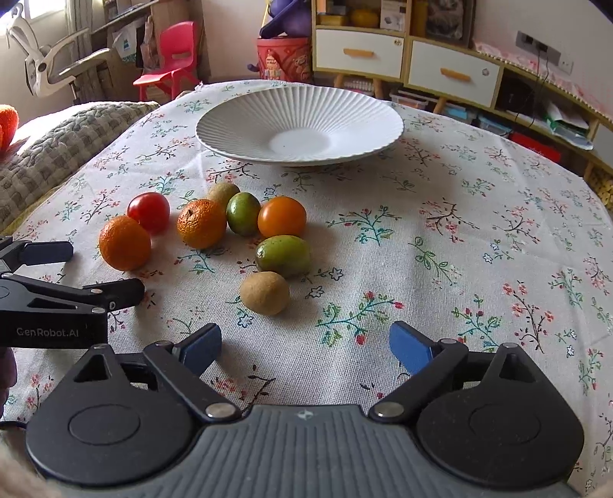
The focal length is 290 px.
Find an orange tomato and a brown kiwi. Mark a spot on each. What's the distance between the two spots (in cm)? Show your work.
Orange tomato: pixel (282, 217), depth ≈ 18.8 cm
Brown kiwi: pixel (264, 292), depth ≈ 15.1 cm
Difference across the image ≈ 4.6 cm
Depth difference = 18.8 - 15.1 = 3.7 cm
Straight-line distance = sqrt(difference across the image^2 + depth difference^2) = sqrt(4.6^2 + 3.7^2) = 5.9 cm
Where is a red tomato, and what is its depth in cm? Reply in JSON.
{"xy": [148, 212], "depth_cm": 19.5}
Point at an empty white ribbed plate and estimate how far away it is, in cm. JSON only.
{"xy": [299, 111], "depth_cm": 31.8}
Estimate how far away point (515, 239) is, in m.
0.205
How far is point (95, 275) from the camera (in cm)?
18.1
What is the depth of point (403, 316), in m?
0.160
